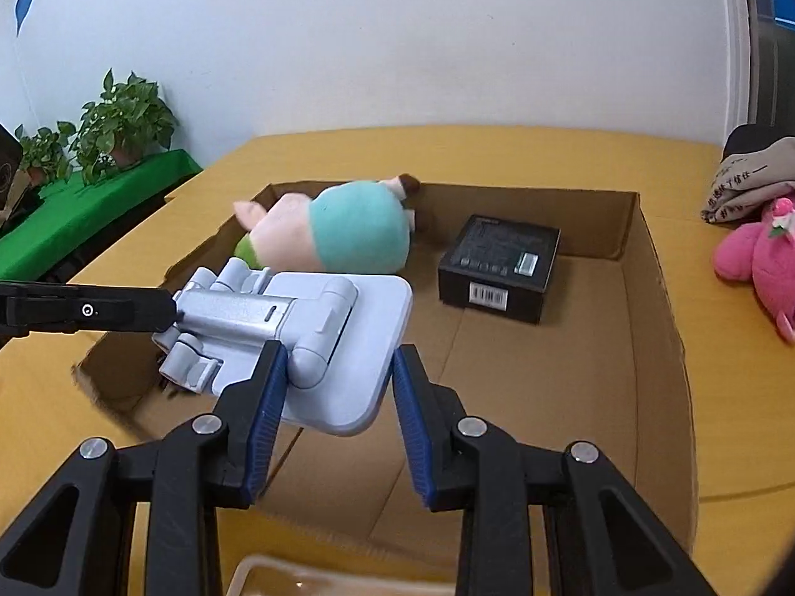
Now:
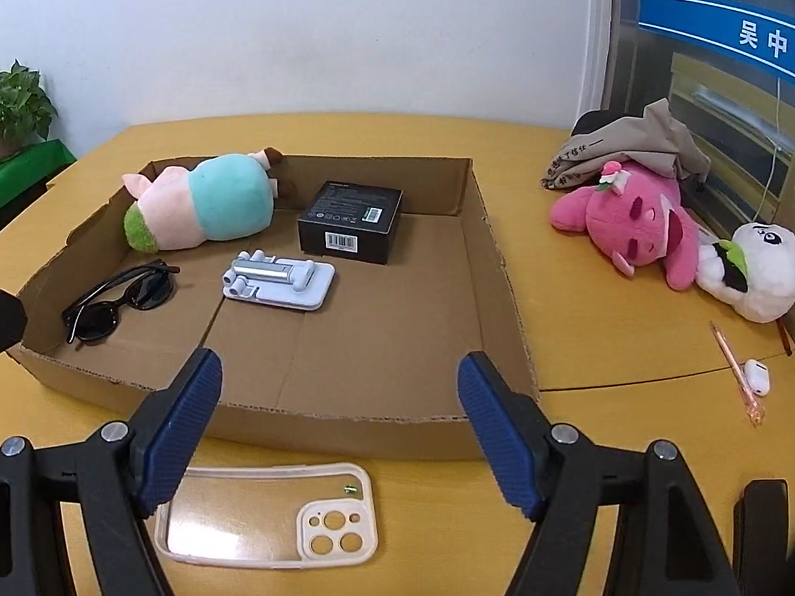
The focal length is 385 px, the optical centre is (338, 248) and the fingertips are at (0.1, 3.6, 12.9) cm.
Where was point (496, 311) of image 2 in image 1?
[659, 395]
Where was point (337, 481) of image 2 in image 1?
out of view
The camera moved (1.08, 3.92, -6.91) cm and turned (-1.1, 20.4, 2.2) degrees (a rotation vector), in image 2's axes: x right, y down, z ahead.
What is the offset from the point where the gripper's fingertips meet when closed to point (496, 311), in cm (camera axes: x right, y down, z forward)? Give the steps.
In image 1: (659, 395)
Lens distortion: too large to triangulate
Estimated depth ≈ 29.4 cm
Right of the camera ≈ 12.9 cm
Down from the camera ≈ 5.2 cm
From the fingertips = (right, down, depth) − fingertips = (12.9, 5.2, 29.4) − (0.1, 3.6, 12.9) = (12.8, 1.6, 16.5) cm
Between the fingers? no
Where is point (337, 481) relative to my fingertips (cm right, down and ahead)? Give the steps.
In image 1: out of view, so can't triangulate
Estimated depth ≈ 23.2 cm
Right of the camera ≈ -0.1 cm
Down from the camera ≈ 16.2 cm
From the fingertips = (right, down, depth) − fingertips = (-0.1, 16.2, 23.2) − (0.1, 3.6, 12.9) = (-0.2, 12.6, 10.3) cm
Between the fingers? no
